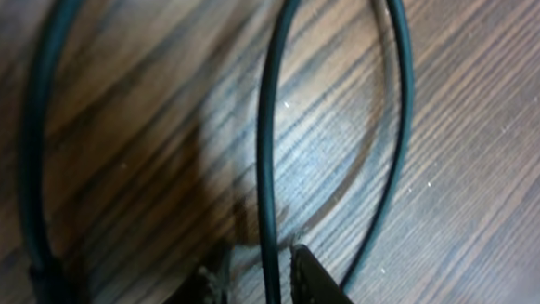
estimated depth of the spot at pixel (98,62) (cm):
6.6
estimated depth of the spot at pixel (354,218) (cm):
11.5
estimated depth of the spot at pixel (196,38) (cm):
7.2
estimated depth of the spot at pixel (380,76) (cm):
9.7
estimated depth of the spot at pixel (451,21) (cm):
10.0
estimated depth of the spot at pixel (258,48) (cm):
7.9
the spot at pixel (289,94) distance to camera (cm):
8.7
